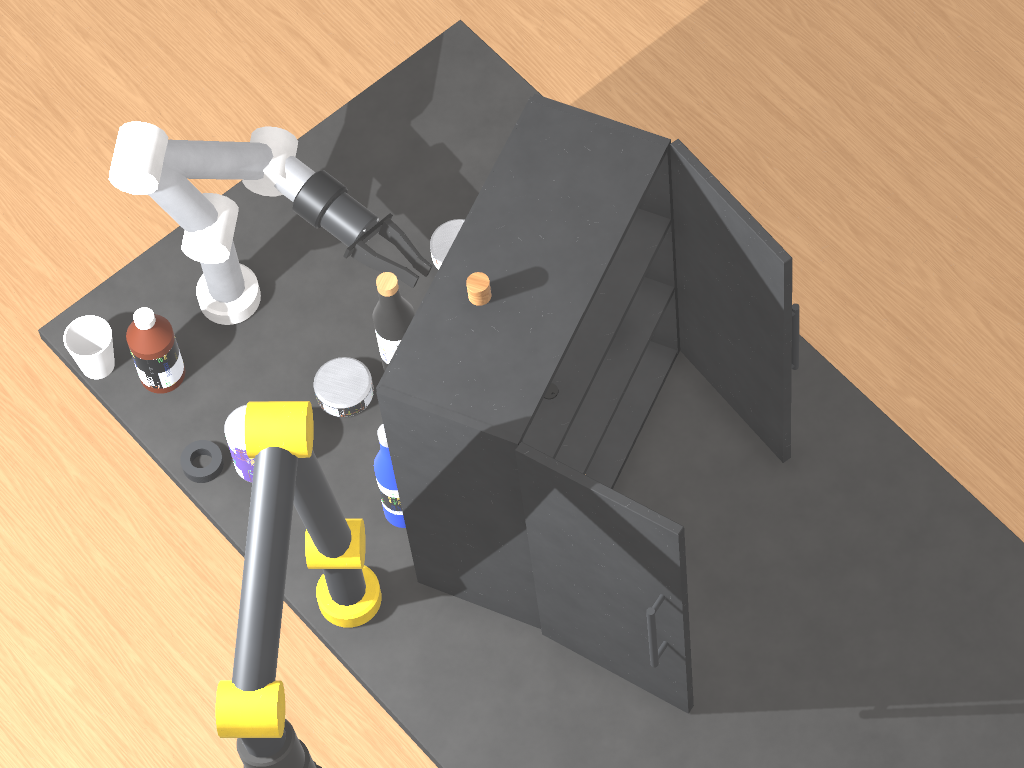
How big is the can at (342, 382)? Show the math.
Real size ~ 9.0 cm
Edge pixels: (336, 358), (350, 415)
Size in pixels = sqrt((350 - 336)**2 + (415 - 358)**2) = 59 px
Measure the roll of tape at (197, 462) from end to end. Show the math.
Real size ~ 5.9 cm
Edge pixels: (182, 468), (221, 455)
Size in pixels = sqrt((221 - 182)**2 + (468 - 455)**2) = 41 px
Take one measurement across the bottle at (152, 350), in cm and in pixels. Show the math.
Real size ~ 6.4 cm
Edge pixels: (133, 357), (176, 342)
Size in pixels = sqrt((176 - 133)**2 + (357 - 342)**2) = 46 px
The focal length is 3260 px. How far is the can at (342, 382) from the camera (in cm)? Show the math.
Distance = focal length * real size / size in pixels = 3260 * 9.0 / 59 = 497.3 cm
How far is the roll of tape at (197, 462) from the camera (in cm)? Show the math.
Distance = focal length * real size / size in pixels = 3260 * 5.9 / 41 = 469.1 cm
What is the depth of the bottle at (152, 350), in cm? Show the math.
Distance = focal length * real size / size in pixels = 3260 * 6.4 / 46 = 453.6 cm
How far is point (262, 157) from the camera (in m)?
4.70
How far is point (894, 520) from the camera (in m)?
4.59
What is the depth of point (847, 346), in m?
5.61
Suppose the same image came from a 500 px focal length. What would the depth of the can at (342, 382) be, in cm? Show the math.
Distance = focal length * real size / size in pixels = 500 * 9.0 / 59 = 76.3 cm
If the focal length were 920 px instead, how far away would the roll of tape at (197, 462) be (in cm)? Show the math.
Distance = focal length * real size / size in pixels = 920 * 5.9 / 41 = 132.4 cm
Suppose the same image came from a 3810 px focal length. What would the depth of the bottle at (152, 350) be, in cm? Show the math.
Distance = focal length * real size / size in pixels = 3810 * 6.4 / 46 = 530.1 cm
